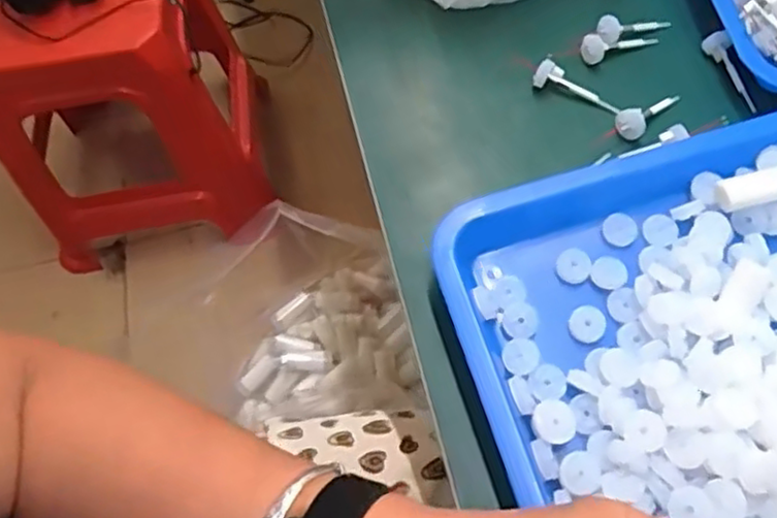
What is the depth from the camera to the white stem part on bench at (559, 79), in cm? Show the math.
Edges: (543, 59), (616, 114)
Actual span across the line of sight ≈ 6.5 cm
Apparent span = √((616 − 543)² + (114 − 59)²) = 91 px
Focal length ≈ 690 px
Distance = focal length × actual span / apparent span = 690 × 6.5 / 91 = 49.3 cm
